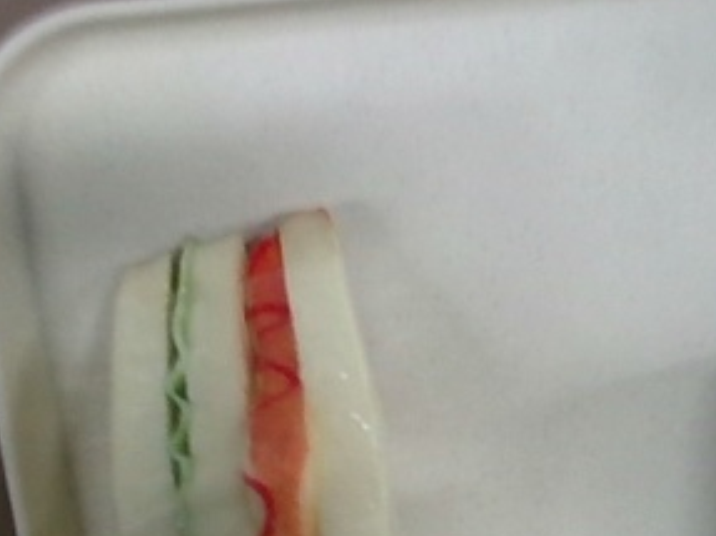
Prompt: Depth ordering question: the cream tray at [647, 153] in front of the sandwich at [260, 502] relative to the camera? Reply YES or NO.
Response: NO

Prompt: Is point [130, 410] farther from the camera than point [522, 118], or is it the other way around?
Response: point [522, 118]

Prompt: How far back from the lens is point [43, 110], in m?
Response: 0.200

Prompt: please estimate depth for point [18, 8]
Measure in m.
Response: 0.199

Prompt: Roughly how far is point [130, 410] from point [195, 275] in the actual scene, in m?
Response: 0.029

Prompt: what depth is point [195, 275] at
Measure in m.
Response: 0.184

